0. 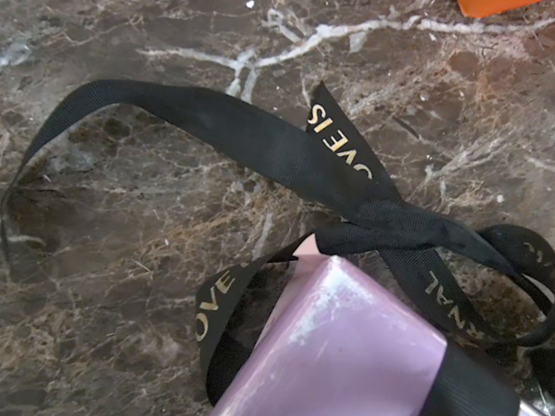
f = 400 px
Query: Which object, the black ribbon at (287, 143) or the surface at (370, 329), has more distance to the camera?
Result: It's the black ribbon at (287, 143).
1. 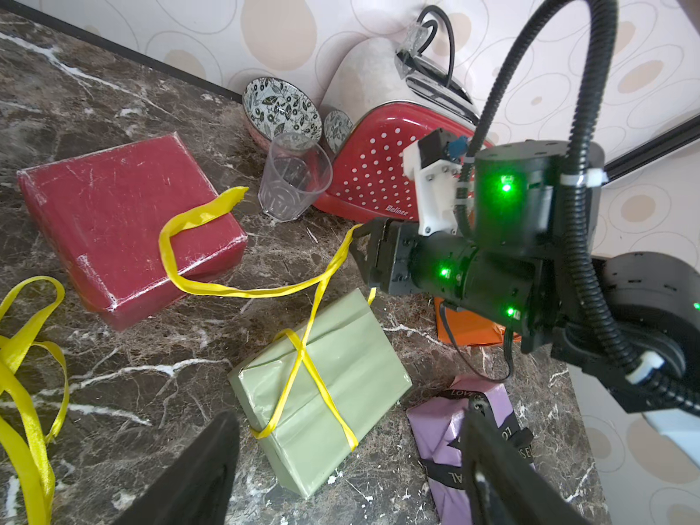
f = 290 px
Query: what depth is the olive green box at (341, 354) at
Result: The olive green box at (341, 354) sits about 0.330 m away.
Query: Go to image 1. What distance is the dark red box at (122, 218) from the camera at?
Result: Its depth is about 0.257 m.
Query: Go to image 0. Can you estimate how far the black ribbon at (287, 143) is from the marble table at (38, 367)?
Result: That's roughly 0.132 m.
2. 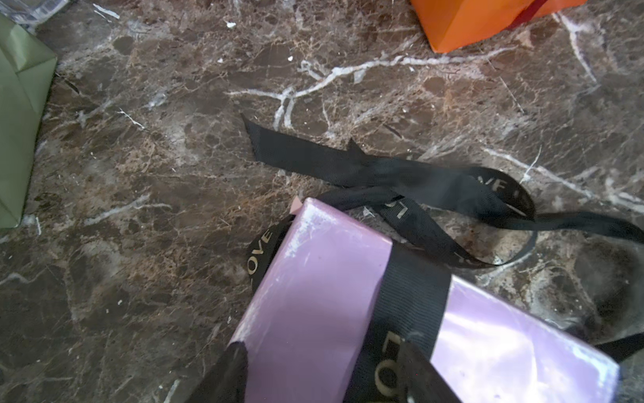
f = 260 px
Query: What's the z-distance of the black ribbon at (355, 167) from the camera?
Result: Around 0.192 m.
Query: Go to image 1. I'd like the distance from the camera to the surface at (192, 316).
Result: Roughly 0.326 m.
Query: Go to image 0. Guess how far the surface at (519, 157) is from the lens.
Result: Its depth is about 0.192 m.
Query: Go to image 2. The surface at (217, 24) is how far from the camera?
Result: Maybe 0.216 m.
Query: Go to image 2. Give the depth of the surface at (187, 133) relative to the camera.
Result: I'd estimate 0.197 m.
